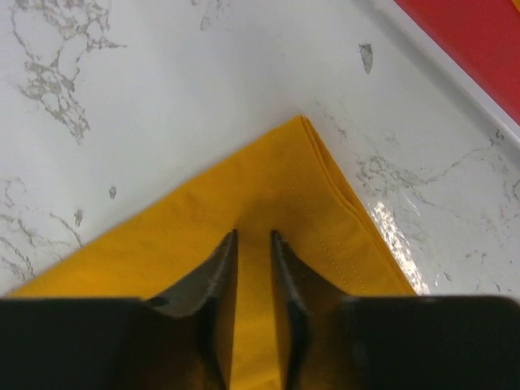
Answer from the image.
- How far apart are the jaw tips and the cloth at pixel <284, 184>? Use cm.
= 2.9
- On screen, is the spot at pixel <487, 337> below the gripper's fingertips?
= yes
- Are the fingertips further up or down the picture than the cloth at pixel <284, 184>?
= down
